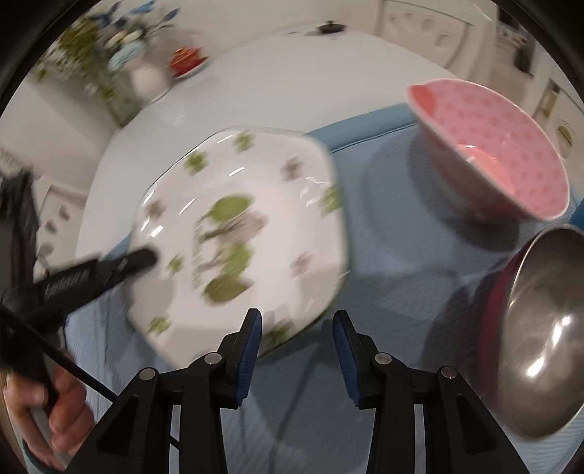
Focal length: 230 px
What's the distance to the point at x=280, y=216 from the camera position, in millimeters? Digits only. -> 141
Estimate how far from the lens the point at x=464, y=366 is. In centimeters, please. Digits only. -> 8.7
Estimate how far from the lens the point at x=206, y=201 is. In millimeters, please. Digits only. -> 157
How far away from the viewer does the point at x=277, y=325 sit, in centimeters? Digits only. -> 11.9
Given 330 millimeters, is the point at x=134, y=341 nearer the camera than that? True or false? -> true
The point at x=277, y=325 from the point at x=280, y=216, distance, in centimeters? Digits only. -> 6.6
